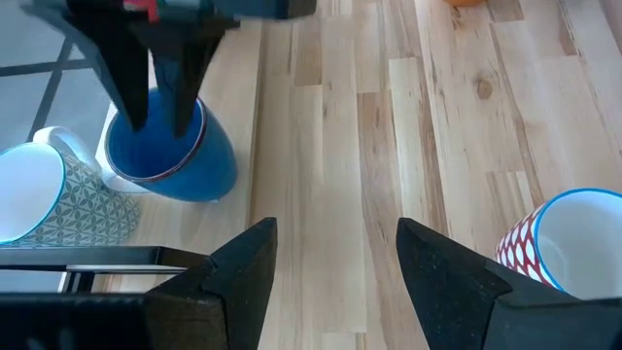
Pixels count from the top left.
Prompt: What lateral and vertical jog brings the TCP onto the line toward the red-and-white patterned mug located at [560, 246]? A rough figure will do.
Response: Shift 226 mm right and 108 mm down.

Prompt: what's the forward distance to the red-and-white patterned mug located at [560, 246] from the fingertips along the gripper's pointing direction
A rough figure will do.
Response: About 163 mm along the axis.

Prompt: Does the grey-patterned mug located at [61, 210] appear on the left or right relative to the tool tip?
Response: Left, judging by the image.

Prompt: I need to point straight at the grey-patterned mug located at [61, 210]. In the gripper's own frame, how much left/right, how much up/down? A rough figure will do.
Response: Go 206 mm left and 51 mm down.

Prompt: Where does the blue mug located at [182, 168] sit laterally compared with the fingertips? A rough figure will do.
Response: Close to 109 mm left.

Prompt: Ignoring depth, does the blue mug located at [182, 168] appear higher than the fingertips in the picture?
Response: Yes.

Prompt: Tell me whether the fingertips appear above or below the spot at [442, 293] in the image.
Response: The fingertips appear above the spot at [442, 293] in the image.

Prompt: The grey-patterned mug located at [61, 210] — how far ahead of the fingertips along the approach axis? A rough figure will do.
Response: Approximately 122 mm.

